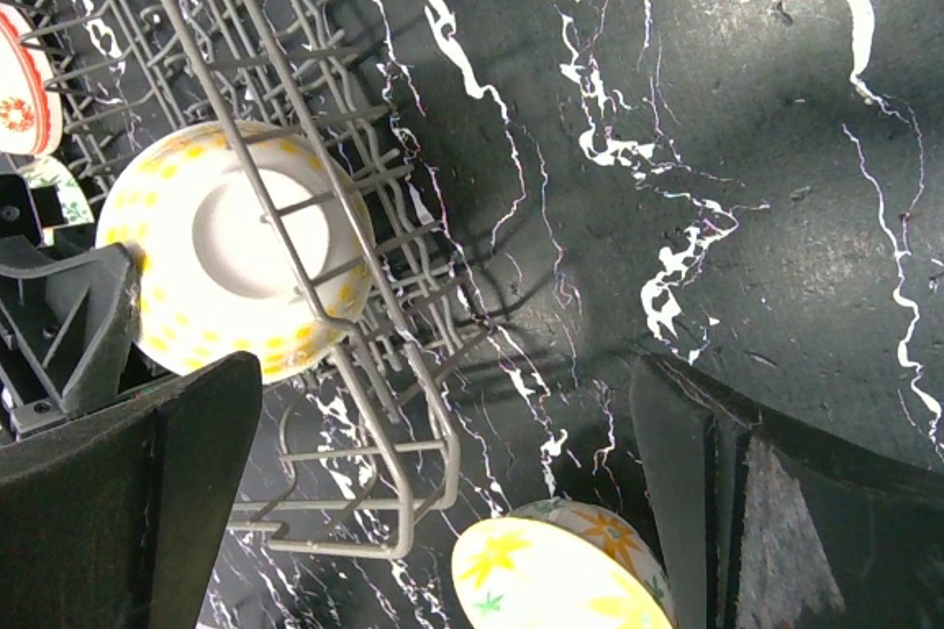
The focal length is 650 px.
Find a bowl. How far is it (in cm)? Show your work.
Location: (5, 107)
Opposite edges: (9, 5), (9, 153)
Size in the image = 153 - 5 = 148 px
True size ≈ 9.7 cm
Distance from the camera = focal length * true size / size in the image = 650 * 9.7 / 148 = 42.6 cm
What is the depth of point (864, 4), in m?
0.196
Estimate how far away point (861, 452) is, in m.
0.087
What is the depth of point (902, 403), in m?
0.235
